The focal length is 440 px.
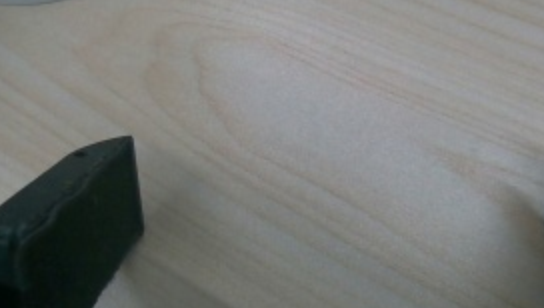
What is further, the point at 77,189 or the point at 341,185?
the point at 341,185

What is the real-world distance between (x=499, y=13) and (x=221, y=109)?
3.33 inches

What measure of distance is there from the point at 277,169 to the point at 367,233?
0.085 feet

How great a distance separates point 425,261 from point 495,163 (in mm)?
30

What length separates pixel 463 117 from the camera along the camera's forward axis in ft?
0.35

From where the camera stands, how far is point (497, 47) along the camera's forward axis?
115mm

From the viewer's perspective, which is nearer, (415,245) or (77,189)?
(77,189)

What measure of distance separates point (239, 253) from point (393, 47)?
68 mm

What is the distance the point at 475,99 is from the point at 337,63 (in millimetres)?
38

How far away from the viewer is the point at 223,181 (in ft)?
0.35

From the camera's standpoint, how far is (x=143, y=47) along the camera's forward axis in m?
0.12

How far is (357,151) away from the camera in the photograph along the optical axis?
0.11m

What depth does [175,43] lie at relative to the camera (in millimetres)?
123

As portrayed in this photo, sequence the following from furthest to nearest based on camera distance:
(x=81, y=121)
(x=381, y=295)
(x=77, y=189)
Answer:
(x=81, y=121)
(x=381, y=295)
(x=77, y=189)

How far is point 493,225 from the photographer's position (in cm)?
9.7

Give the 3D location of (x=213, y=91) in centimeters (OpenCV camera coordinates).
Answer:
(-1.5, -1.7, 11.6)

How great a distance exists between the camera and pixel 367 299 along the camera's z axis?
9.3 centimetres

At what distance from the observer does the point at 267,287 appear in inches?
3.76

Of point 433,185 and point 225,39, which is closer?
point 433,185

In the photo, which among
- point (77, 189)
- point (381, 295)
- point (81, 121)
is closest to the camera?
point (77, 189)

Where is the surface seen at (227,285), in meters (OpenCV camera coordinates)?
(-0.009, 0.028, 0.096)

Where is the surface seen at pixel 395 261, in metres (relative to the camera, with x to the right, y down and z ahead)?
(0.027, 0.023, 0.095)
